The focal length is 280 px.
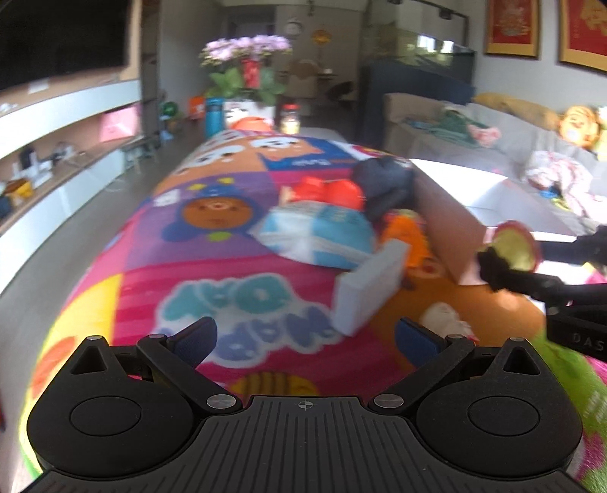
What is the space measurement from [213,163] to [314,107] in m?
3.96

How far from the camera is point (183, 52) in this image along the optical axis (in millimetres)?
2628

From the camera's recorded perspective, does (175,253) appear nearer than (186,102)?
Yes

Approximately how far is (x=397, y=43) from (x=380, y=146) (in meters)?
1.02

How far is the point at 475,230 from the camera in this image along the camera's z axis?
22.6 cm

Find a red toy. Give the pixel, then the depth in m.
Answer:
[327, 191], 0.314 m

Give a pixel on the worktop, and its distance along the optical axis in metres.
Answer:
[151, 265], 0.235 metres

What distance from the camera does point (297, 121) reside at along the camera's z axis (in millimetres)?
1235

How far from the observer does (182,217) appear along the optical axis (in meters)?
0.31

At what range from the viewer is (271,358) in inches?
7.02

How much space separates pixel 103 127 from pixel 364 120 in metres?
2.13

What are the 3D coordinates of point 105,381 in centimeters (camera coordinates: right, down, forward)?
(-5.4, 3.6, 5.7)

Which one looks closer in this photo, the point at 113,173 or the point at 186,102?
the point at 113,173

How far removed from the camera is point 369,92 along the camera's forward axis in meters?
1.90

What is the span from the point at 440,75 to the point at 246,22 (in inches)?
169.89

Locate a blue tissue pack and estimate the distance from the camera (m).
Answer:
(323, 238), 0.239 m

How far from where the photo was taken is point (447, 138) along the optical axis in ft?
4.33

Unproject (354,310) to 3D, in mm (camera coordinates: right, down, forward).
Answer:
(34, 40, 184)

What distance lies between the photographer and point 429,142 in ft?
4.38

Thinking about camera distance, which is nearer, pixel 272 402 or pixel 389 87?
pixel 272 402

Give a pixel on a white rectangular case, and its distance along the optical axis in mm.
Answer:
(370,284), 182 mm
